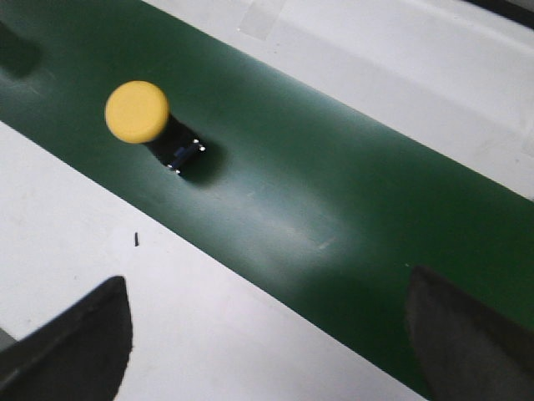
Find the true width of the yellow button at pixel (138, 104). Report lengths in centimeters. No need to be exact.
Approximately 3 centimeters.

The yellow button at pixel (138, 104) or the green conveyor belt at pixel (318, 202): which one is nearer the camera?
The yellow button.

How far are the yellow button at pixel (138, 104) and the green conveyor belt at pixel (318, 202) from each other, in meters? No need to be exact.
Approximately 0.14 meters.

